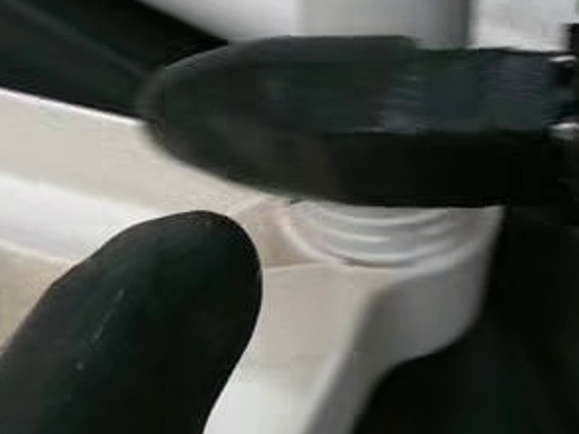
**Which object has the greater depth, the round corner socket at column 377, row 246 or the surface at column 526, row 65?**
The round corner socket at column 377, row 246

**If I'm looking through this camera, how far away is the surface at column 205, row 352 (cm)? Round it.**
8 cm

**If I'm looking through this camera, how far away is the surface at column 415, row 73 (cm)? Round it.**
12 cm

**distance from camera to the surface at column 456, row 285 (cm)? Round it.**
18 cm

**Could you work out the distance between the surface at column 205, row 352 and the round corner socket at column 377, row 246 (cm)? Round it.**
10 cm

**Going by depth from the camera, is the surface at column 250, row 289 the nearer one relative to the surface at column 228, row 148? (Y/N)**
Y

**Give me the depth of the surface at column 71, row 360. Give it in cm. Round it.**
7 cm

